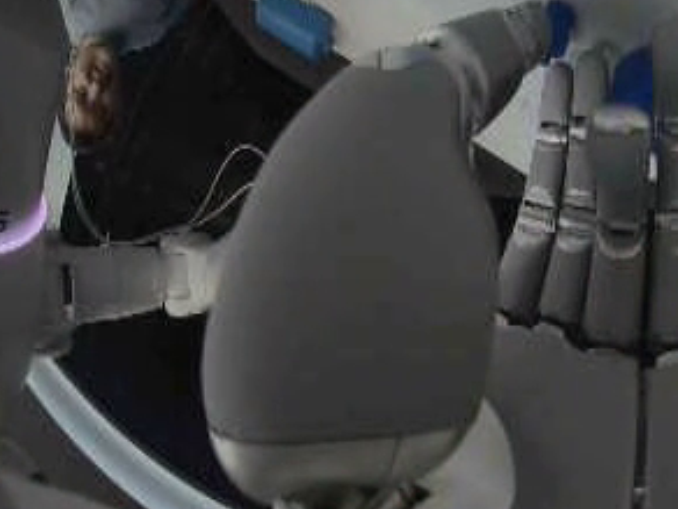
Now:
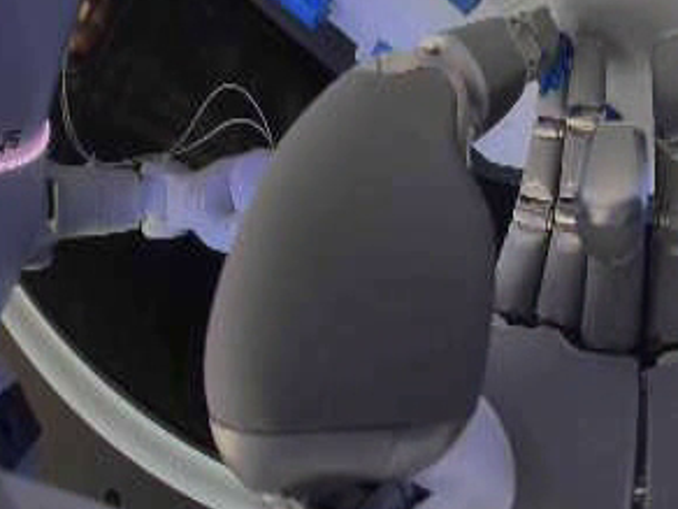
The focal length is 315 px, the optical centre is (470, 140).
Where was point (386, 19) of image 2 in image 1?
[395, 24]
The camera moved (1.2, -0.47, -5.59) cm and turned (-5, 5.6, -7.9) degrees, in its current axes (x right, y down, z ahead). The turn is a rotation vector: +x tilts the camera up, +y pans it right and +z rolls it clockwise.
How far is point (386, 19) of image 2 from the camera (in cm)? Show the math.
Match in image 1: (395, 24)
Lens distortion: too large to triangulate
Depth by eye: about 24.0 cm
